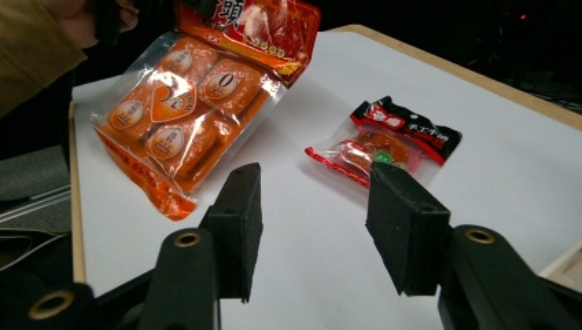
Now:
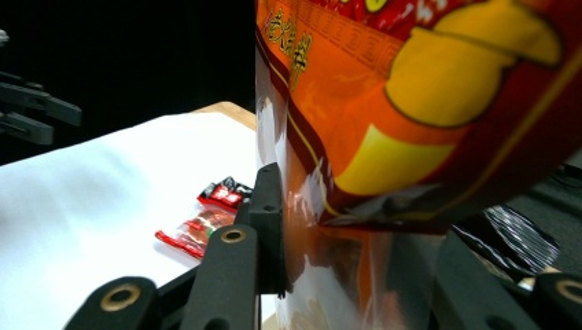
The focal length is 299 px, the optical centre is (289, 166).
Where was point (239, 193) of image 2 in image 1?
[402, 117]
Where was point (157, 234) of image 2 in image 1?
[307, 151]
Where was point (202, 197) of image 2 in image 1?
[357, 116]
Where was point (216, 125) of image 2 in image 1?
[352, 45]
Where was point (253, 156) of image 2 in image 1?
[407, 79]
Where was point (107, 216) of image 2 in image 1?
hidden
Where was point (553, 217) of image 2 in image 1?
out of view
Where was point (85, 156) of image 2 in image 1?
hidden
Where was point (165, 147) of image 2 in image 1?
hidden
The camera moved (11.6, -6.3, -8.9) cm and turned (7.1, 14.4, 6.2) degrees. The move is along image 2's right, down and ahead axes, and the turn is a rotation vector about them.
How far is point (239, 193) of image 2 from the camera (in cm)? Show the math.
Same point in image 1: (402, 117)
Lens distortion: small
With the camera's turn undone = (402, 117) rotated by (-7.1, -14.4, -6.2) degrees = (318, 149)
Disparity in x = 318 - 239 = 79 px
Pixels from centre = 318 - 289 = 29 px
Depth = (focal length * move right - pixels from centre * move ahead) / disparity = (299 * 11.6 - 29 * (-8.9)) / 79 = (3468.4 - (-258.1)) / 79 = 3726.5 / 79 = 47.2 cm
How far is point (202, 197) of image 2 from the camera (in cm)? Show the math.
Same point in image 1: (357, 116)
Lens distortion: small
With the camera's turn undone = (357, 116) rotated by (-7.1, -14.4, -6.2) degrees = (277, 152)
Disparity in x = 277 - 202 = 75 px
Pixels from centre = 277 - 289 = -12 px
Depth = (focal length * move right - pixels from centre * move ahead) / disparity = (299 * 11.6 - (-12) * (-8.9)) / 75 = (3468.4 - 106.8) / 75 = 3361.6 / 75 = 44.8 cm
